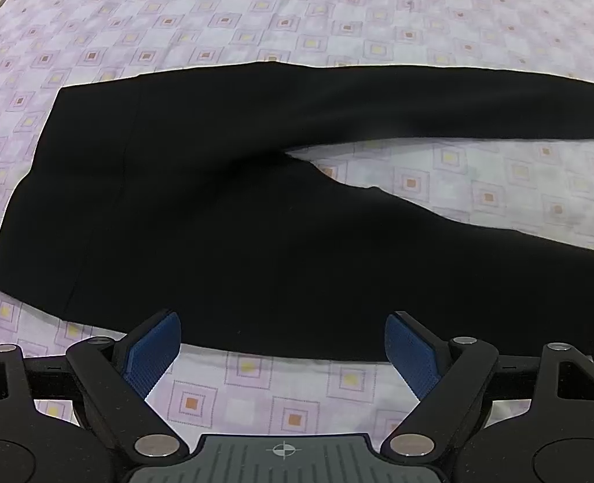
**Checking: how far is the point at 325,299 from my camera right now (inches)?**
approximately 13.4 in

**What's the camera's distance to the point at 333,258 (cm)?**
approximately 35.4 cm

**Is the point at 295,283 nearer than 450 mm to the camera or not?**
yes

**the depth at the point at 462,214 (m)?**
approximately 0.382 m

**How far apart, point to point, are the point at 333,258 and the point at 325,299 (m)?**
approximately 0.036 m

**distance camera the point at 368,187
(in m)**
approximately 0.379 m

